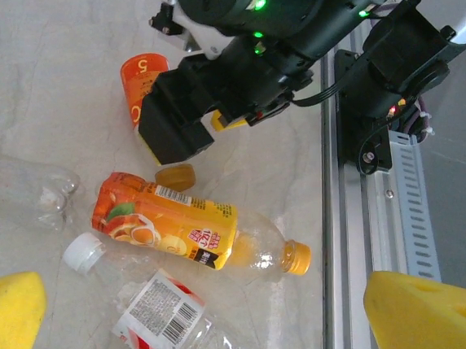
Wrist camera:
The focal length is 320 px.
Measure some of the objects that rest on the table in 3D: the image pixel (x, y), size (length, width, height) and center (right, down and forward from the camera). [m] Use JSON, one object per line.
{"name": "orange juice bottle", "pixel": [131, 209], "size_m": [0.197, 0.066, 0.063], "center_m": [-0.027, 0.054, 0.304]}

